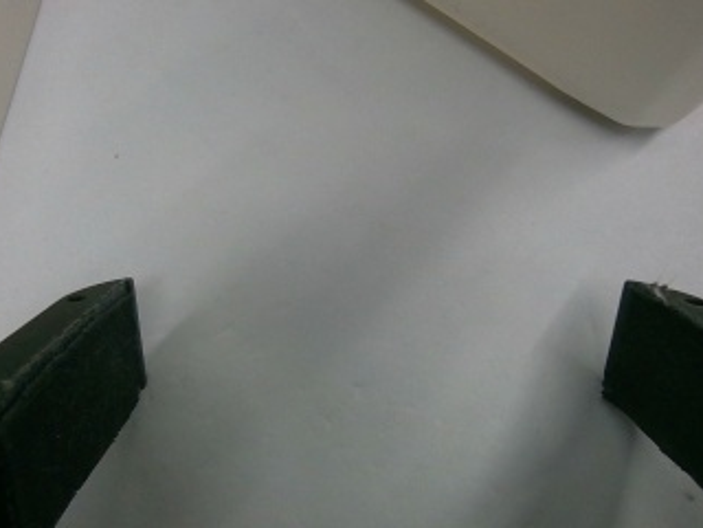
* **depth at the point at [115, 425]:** 75 millimeters
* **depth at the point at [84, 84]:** 129 millimeters
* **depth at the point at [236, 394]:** 96 millimeters
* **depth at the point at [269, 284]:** 106 millimeters
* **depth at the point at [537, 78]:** 136 millimeters
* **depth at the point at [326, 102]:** 129 millimeters
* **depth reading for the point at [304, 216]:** 114 millimeters
